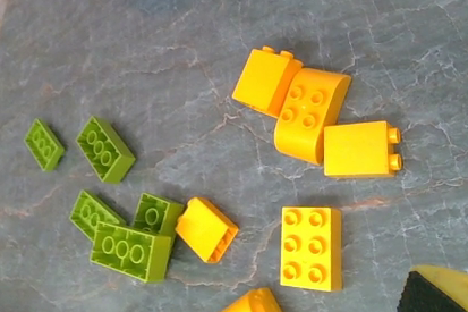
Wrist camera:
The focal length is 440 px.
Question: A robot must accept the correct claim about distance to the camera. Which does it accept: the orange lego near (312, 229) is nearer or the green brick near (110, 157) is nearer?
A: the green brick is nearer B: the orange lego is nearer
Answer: B

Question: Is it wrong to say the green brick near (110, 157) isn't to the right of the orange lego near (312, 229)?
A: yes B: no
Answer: B

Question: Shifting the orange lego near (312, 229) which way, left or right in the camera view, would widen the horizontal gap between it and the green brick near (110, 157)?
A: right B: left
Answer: A

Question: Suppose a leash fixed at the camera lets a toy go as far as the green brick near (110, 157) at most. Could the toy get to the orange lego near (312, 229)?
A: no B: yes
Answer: B

